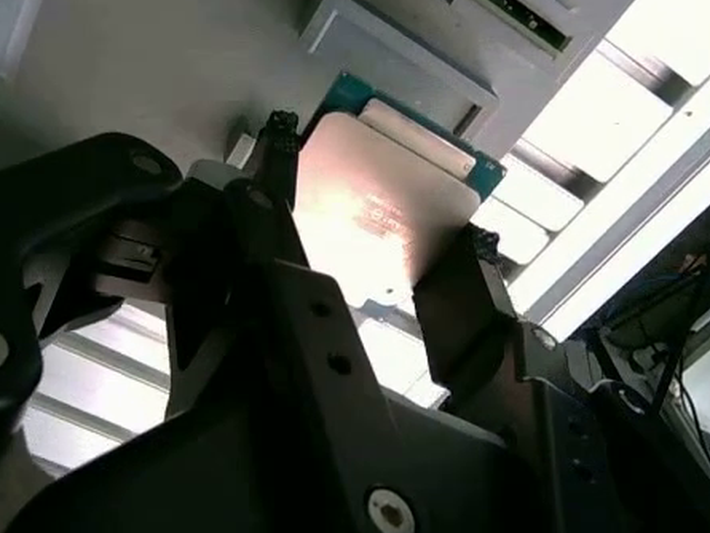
The distance between the lens and the spot at <75, 99> is 18.7 centimeters.
The nearer to the camera, of the spot at <675, 418> and the spot at <651, 449>, is the spot at <651, 449>.
From where the picture was taken, the spot at <696, 284> is about 110.5 centimeters away.
